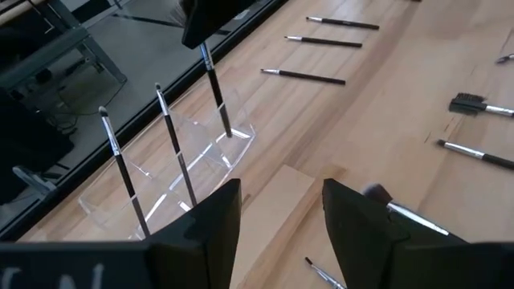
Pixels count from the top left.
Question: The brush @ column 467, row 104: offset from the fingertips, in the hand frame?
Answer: Right 210 mm, up 4 mm, forward 177 mm.

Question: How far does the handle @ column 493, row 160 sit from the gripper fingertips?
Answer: Approx. 235 mm.

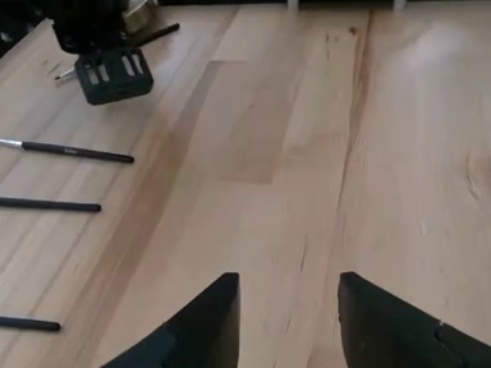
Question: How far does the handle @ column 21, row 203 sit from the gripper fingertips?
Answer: Approx. 258 mm.

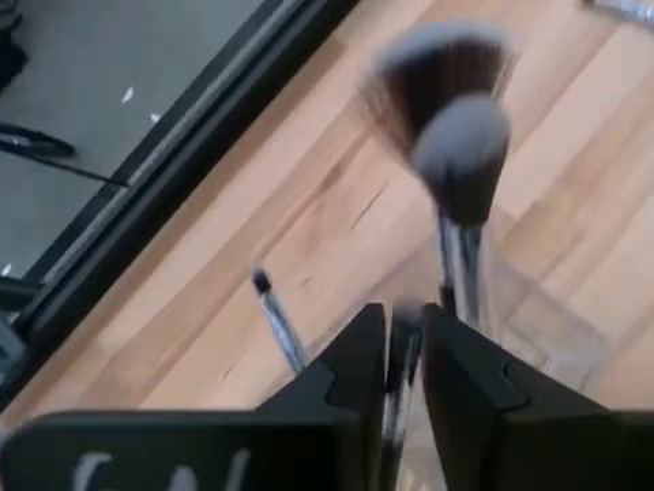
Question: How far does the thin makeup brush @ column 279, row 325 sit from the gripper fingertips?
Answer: Approx. 126 mm.

